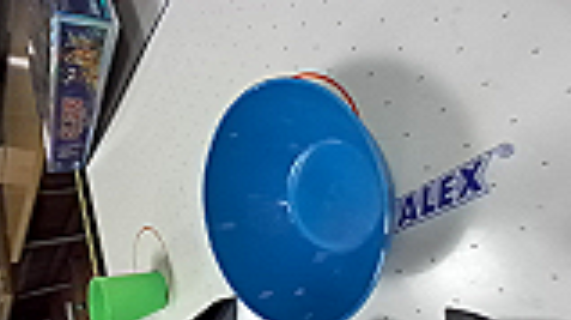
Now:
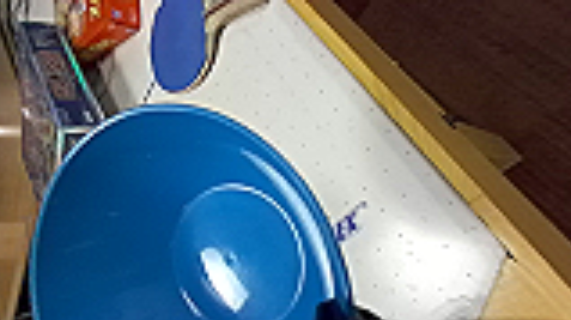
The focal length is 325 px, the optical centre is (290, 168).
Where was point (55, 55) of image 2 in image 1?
out of view
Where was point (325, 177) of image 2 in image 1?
[413, 105]
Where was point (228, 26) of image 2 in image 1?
out of view
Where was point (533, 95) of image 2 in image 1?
out of view
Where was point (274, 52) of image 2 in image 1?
out of view
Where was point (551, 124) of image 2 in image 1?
out of view
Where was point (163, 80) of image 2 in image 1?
out of view
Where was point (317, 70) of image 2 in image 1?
out of view
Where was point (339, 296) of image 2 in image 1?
on the gripper
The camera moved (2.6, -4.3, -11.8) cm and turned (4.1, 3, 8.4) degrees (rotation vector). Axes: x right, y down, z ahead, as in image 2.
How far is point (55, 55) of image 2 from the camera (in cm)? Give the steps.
Same point in image 1: out of view, so can't triangulate
Depth ≈ 59.3 cm
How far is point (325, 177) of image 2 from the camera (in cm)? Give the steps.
Same point in image 1: (413, 105)
Lens distortion: small
Without the rotation = (413, 105) rotated by (-4.1, -3, -8.4) degrees = (384, 114)
Shift in y = 114 − 177 = -63 px
Pixels from centre = 114 − 168 = -54 px
Depth = (focal length × move down − pixels from centre × move ahead) / shift = (325 × (-4.3) − (-54) × (-11.8)) / (-63) = (-1397.5 − 637.2) / (-63) = -2034.7 / (-63) = 32.3 cm
